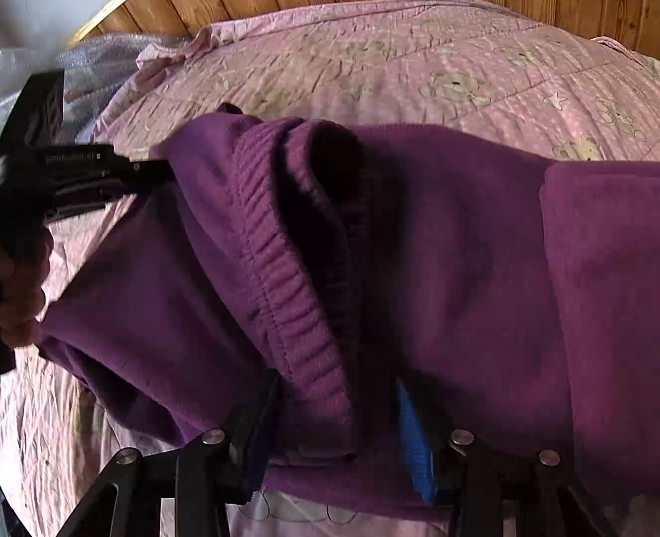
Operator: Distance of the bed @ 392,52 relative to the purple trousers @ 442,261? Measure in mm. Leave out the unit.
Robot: 263
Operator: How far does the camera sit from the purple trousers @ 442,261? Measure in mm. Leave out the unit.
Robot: 119
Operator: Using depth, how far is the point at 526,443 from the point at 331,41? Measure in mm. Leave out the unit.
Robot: 421
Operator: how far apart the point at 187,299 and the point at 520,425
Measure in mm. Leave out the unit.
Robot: 154
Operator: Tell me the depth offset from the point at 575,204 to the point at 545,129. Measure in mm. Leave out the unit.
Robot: 65
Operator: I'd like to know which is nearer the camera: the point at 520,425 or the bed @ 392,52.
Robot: point at 520,425
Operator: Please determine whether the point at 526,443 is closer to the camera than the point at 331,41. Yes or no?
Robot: Yes
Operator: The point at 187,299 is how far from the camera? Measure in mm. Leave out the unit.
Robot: 133
